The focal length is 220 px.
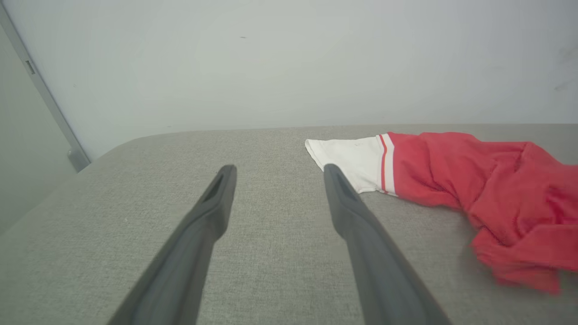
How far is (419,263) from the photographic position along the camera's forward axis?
0.610 ft

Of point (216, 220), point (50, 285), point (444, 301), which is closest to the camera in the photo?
point (216, 220)

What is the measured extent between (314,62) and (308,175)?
0.38 m

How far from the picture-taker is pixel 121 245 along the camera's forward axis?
22.2cm

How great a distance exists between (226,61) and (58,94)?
551 mm

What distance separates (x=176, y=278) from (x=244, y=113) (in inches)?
23.99

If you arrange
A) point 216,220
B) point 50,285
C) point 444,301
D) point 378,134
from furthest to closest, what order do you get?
point 378,134
point 50,285
point 444,301
point 216,220

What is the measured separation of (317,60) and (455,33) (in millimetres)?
335

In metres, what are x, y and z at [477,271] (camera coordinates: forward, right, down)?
(0.175, 0.160, 0.097)

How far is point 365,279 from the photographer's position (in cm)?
6.1

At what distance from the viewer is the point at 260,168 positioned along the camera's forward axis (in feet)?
1.04

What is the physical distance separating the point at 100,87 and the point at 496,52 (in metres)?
1.07

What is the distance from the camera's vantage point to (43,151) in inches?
24.31

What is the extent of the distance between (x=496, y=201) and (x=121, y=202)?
0.39m

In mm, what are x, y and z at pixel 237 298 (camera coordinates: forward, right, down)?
(174, -40, 115)

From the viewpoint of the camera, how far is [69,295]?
0.600 ft

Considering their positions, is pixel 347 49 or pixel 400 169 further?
pixel 347 49

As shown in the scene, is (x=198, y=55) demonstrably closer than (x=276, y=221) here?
No

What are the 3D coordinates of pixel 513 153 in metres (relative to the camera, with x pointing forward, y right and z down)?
(0.208, 0.226, -0.002)

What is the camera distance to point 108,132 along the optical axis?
27.71 inches

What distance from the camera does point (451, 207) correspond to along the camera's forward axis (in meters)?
0.23

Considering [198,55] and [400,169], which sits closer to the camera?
[400,169]

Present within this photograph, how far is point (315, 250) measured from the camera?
0.664 feet
